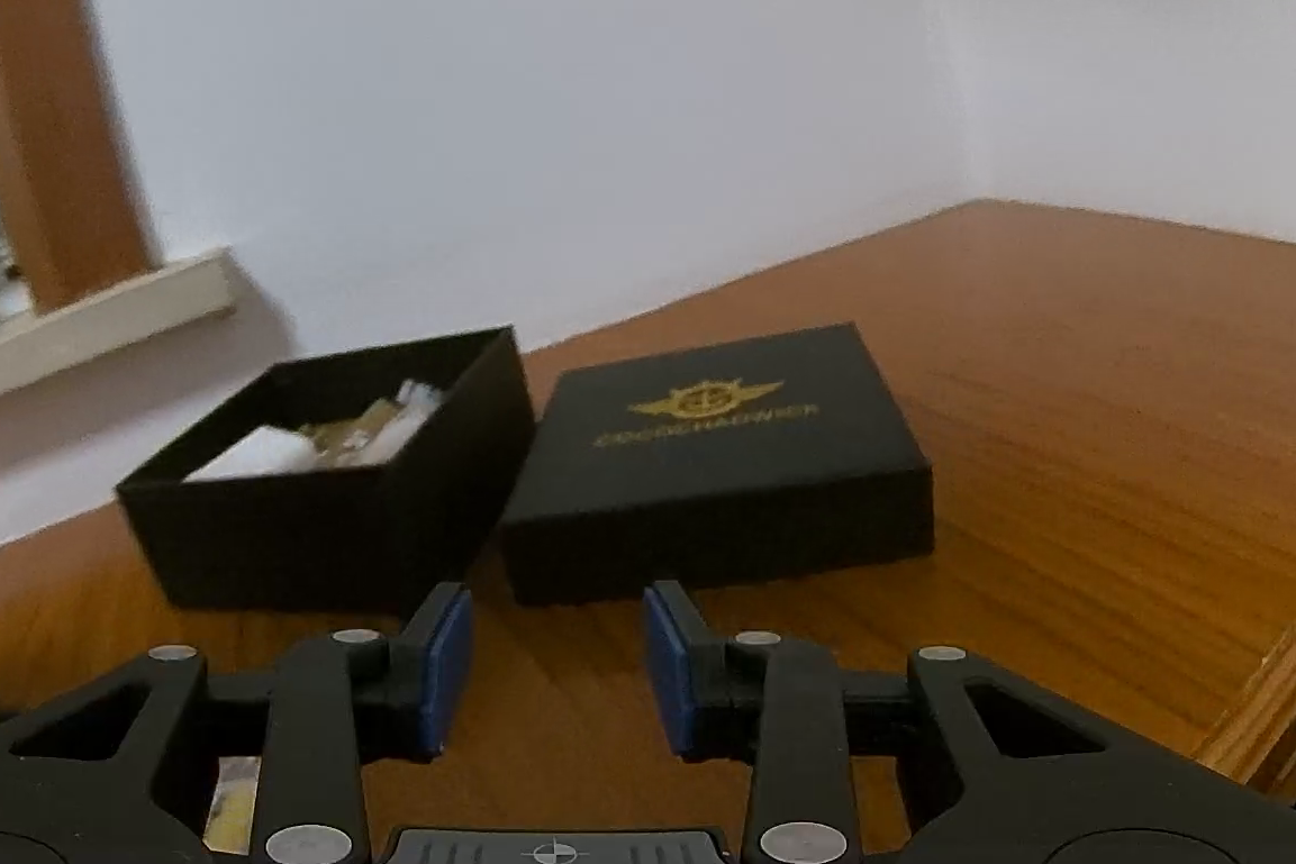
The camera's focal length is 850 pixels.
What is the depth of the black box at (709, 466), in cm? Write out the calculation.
Actual size ≈ 12.5 cm
Edge pixels: (513, 497), (912, 435)
Size in the image = sqrt((912 - 513)^2 + (497 - 435)^2) = 404 px
Depth = focal length * actual size / size in the image = 850 * 12.5 / 404 = 26.3 cm
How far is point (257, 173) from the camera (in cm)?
42.6
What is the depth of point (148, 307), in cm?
38.9
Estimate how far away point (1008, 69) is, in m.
0.540
